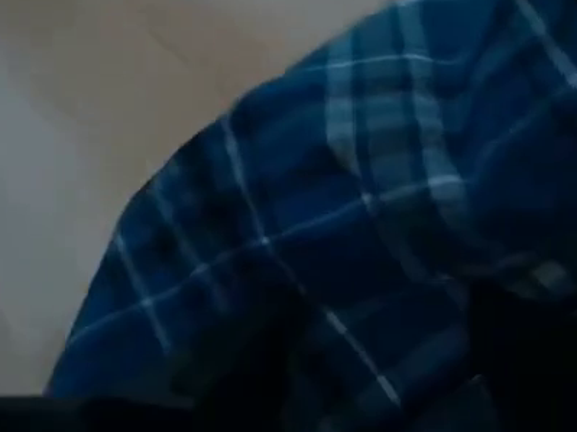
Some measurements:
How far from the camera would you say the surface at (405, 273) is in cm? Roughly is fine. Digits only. 11
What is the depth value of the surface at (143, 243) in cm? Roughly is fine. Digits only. 12
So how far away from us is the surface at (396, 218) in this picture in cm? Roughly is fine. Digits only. 11
